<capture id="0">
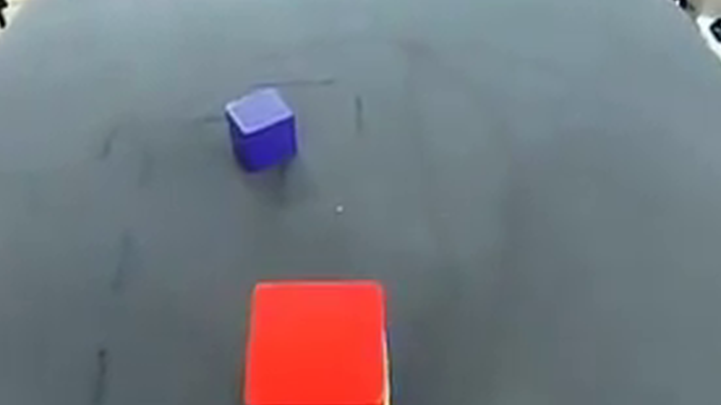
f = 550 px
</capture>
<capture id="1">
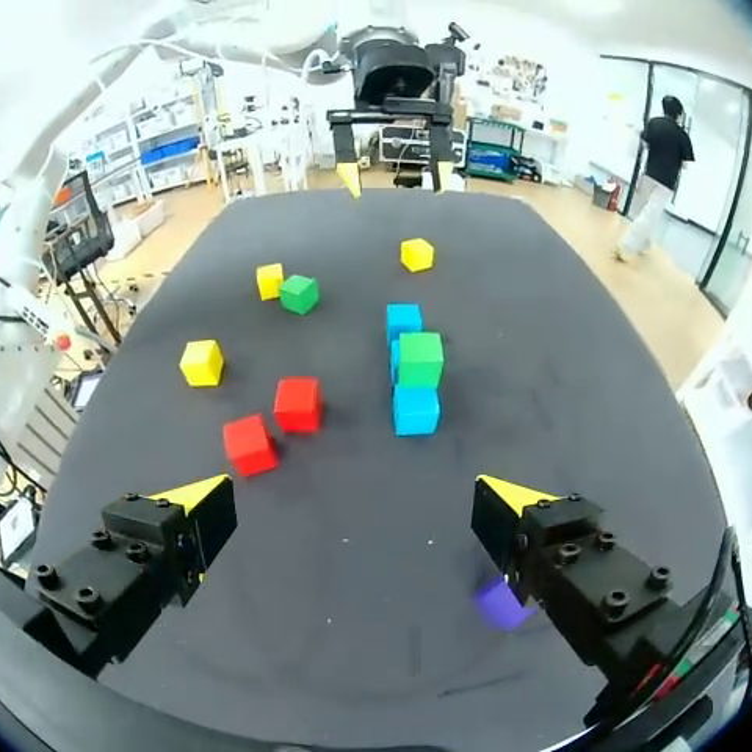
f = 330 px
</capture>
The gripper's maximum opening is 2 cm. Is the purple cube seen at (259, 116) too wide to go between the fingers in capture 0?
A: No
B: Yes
B: Yes
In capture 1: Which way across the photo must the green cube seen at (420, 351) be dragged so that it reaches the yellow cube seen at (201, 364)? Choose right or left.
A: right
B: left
B: left
